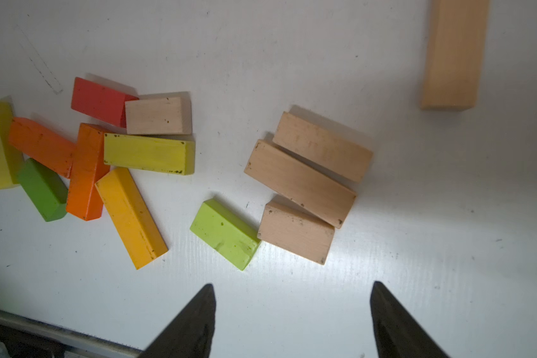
I want to touch the small yellow block @ (131, 151). How should I move, in my own frame, in cm?
Answer:
15.0 to the left; 1.6 up; 12.8 forward
